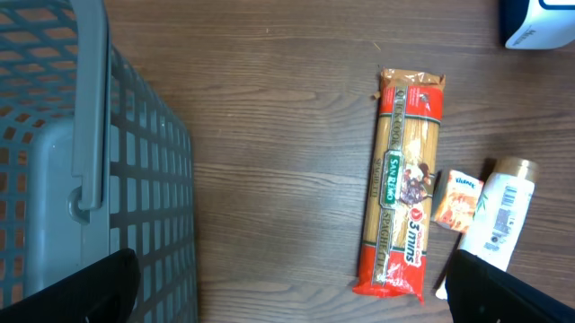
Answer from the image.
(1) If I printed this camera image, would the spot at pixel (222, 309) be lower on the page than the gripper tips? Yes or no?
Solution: Yes.
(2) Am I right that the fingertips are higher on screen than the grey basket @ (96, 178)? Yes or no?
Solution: No.
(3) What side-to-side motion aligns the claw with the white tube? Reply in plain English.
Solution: 10.3 inches right, more or less.
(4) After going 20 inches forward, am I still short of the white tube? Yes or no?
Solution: no
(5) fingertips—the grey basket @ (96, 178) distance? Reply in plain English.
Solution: About 4.9 inches from the grey basket.
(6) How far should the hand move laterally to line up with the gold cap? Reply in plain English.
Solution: Close to 11.8 inches right.
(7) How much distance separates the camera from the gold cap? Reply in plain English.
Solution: 14.5 inches.
